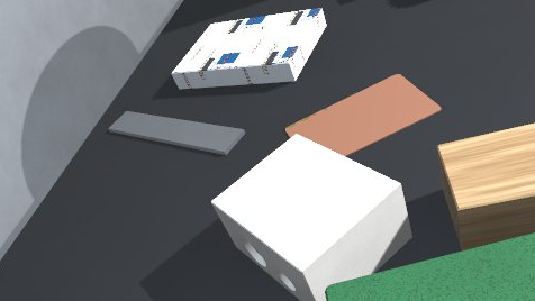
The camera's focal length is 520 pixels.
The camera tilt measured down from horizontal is 36 deg.
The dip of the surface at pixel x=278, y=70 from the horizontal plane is 89 deg.
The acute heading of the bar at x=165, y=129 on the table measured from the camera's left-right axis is 34 deg.
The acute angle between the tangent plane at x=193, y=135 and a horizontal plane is 0 deg.
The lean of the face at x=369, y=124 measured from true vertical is 90 deg.
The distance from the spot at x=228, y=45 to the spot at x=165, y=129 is 95 mm.
